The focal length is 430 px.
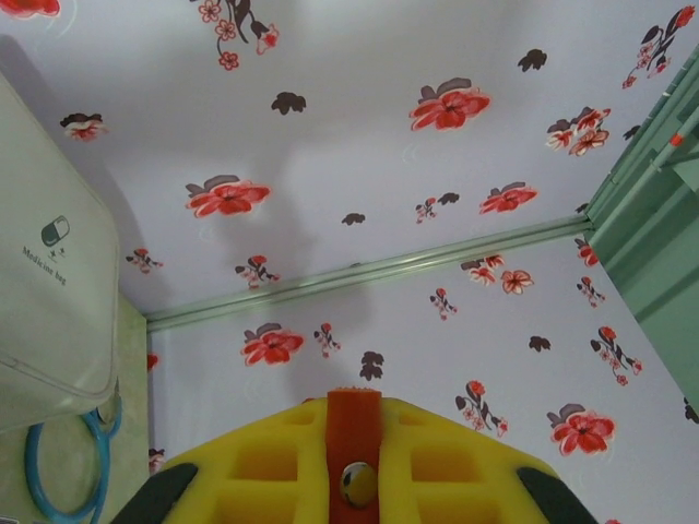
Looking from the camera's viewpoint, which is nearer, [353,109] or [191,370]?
[353,109]

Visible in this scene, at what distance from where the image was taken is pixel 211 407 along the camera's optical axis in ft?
2.516

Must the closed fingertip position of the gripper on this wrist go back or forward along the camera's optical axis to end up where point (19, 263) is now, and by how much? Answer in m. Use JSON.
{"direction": "forward", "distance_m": 0.212}

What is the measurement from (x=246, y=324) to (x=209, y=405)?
16.3cm

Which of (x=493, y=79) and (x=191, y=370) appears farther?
(x=191, y=370)

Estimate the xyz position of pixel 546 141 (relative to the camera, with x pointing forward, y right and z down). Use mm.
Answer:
(714, 330, -201)

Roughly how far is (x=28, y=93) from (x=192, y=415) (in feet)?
1.825

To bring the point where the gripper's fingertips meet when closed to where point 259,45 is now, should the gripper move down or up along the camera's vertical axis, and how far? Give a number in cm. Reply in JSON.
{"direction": "up", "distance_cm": 26.1}

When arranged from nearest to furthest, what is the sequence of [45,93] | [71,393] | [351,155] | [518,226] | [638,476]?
[71,393] < [45,93] < [351,155] < [638,476] < [518,226]

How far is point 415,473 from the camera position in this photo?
6.5 centimetres

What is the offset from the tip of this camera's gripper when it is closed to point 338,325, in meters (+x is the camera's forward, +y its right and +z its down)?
(0.751, -0.024, 0.097)

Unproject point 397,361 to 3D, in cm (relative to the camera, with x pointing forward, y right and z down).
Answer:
(81.1, 9.0, 18.9)

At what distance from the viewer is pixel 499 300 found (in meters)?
0.872

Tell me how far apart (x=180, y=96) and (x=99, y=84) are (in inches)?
3.12

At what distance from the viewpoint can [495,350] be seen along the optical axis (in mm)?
820

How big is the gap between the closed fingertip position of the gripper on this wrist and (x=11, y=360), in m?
0.299

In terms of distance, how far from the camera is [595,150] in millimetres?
772

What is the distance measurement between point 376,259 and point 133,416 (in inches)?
20.15

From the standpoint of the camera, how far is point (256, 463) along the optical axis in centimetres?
6.6

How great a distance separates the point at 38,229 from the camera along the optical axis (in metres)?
0.337

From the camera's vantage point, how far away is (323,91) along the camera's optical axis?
524mm

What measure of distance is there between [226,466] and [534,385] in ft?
2.736

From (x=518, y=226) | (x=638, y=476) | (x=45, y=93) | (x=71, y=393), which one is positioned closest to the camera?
(x=71, y=393)

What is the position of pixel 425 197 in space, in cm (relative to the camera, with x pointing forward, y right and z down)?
(75.4, 13.3, -11.3)

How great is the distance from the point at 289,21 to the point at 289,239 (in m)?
0.377

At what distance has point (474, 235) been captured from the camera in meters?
0.909
